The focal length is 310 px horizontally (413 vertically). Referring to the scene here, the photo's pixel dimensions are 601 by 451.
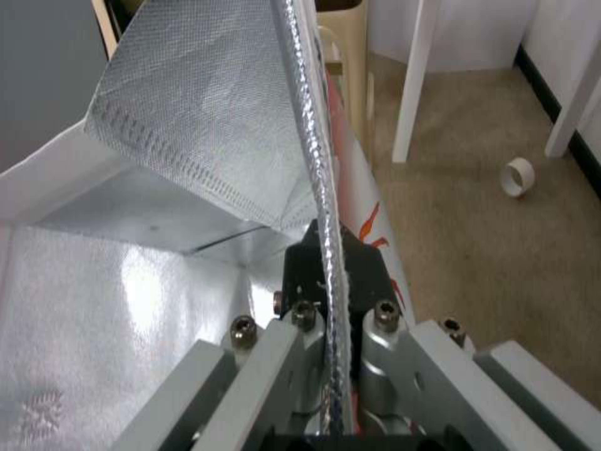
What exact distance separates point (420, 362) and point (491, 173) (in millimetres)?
1089

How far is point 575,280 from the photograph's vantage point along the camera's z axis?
2.552 ft

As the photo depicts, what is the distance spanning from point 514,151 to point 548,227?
24.7 cm

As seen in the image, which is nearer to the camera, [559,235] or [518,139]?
[559,235]

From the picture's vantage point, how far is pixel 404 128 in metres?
0.989

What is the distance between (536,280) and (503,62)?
0.813 meters

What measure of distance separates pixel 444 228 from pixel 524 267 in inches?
8.18

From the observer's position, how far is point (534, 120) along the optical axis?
108.5 centimetres

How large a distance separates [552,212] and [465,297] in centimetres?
36.8

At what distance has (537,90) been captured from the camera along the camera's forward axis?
1154 millimetres

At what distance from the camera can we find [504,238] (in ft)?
2.823

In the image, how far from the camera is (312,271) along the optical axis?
0.365 ft

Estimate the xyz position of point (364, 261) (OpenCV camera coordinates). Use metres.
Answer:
(0.024, 0.009, 0.118)

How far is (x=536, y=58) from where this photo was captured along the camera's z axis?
1.160 m

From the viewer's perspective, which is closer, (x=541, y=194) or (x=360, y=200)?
(x=360, y=200)

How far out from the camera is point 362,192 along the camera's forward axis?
6.21 inches

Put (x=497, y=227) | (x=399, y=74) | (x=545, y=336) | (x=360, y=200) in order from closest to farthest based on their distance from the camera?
(x=360, y=200) → (x=545, y=336) → (x=497, y=227) → (x=399, y=74)

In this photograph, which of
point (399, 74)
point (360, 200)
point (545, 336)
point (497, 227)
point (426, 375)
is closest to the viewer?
point (426, 375)

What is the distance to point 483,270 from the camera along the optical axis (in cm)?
81.8

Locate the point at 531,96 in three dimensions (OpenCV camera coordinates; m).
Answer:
(0.872, -0.376, 1.153)

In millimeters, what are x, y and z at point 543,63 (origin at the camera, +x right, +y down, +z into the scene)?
(895, -459, 1126)

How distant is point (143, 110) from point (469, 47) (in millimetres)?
1433

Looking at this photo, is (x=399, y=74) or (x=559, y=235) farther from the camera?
(x=399, y=74)
